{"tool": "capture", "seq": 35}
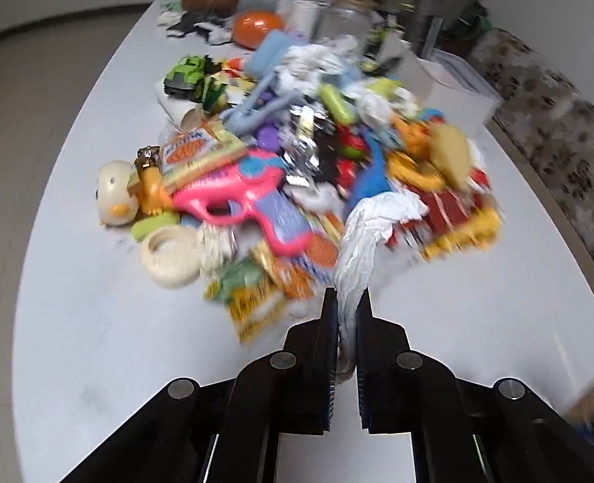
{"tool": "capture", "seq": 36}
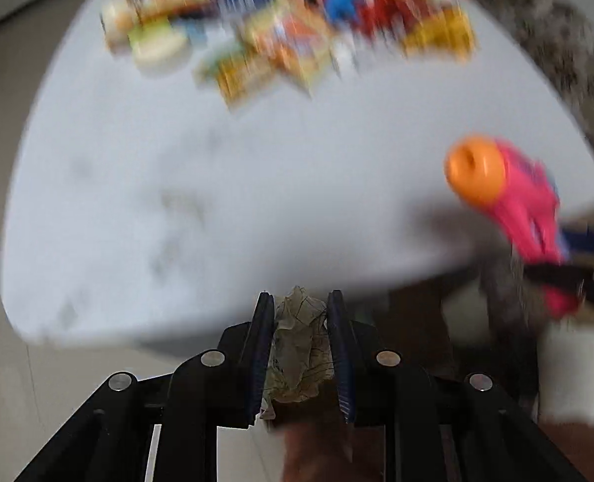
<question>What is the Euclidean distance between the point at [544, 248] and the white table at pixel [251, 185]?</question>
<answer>19.3 centimeters.</answer>
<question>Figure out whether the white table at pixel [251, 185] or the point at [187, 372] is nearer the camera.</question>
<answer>The point at [187, 372].</answer>
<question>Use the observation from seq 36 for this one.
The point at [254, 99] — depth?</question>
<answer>24.8 centimeters.</answer>
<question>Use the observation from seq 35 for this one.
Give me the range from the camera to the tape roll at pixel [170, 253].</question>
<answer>28.5 centimeters.</answer>
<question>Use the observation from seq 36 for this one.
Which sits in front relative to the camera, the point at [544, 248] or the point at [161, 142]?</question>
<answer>The point at [544, 248].</answer>
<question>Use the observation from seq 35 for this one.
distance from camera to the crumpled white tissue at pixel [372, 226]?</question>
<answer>13.8 centimeters.</answer>
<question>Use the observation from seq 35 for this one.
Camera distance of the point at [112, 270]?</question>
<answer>28.5 centimeters.</answer>
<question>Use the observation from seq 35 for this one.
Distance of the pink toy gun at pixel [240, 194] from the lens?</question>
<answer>29.0 centimeters.</answer>
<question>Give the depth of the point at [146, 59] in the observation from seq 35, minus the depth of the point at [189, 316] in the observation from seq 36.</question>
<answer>32.8 centimeters.</answer>
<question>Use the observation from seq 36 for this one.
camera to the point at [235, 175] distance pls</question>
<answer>22.0 centimeters.</answer>
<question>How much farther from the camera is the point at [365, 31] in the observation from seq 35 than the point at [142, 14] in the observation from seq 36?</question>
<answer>34.9 centimeters.</answer>
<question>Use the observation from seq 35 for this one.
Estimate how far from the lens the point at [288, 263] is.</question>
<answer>29.3 centimeters.</answer>
